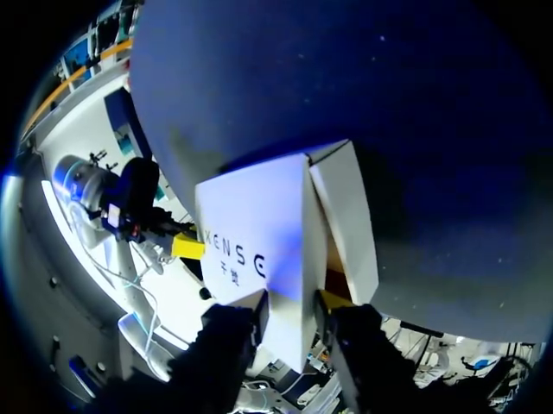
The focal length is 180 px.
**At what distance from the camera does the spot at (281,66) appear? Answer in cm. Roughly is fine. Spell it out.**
eight centimetres

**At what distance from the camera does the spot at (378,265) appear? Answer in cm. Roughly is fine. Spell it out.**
fourteen centimetres

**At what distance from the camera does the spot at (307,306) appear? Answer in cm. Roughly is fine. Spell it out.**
ten centimetres

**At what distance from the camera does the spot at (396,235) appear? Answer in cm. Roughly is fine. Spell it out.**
eleven centimetres

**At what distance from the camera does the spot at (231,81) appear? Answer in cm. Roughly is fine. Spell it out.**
eleven centimetres

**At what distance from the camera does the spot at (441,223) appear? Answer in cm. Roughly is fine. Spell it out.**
eight centimetres

